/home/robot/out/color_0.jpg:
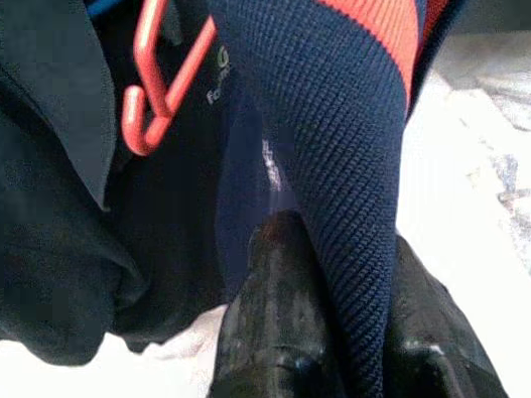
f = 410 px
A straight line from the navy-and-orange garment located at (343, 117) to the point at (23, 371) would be 93.1 cm long.
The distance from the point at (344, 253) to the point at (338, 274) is 0.3 cm.
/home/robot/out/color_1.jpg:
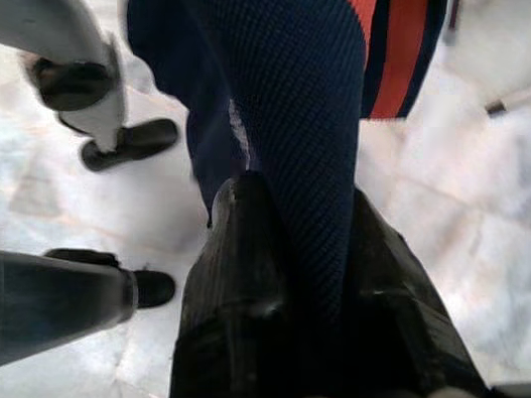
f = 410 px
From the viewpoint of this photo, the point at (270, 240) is 6.0 cm away.
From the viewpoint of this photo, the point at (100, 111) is 49.0 cm away.
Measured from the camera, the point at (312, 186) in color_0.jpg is 6.2 cm away.
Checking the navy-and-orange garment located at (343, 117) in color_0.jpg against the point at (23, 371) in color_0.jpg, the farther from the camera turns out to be the point at (23, 371) in color_0.jpg.
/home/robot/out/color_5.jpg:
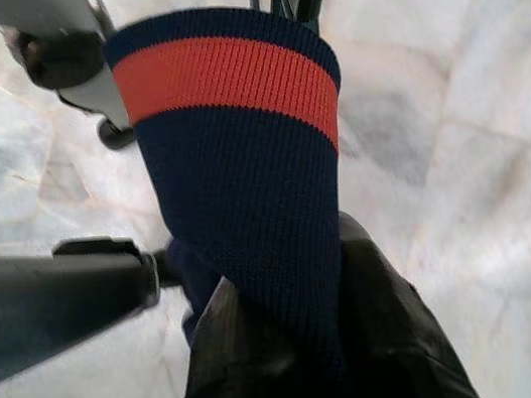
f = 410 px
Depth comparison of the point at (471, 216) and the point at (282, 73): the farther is the point at (471, 216).
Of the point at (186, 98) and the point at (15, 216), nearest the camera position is the point at (186, 98).
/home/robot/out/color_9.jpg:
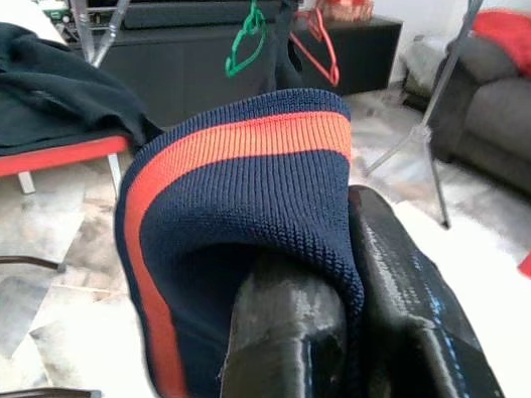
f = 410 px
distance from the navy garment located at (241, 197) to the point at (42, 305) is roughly 126.4 cm
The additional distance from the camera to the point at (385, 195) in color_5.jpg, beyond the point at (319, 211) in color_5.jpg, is 69.3 cm.
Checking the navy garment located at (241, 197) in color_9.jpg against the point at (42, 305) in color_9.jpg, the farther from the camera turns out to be the point at (42, 305) in color_9.jpg.
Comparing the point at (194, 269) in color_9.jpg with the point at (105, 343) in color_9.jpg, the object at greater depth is the point at (105, 343) in color_9.jpg.
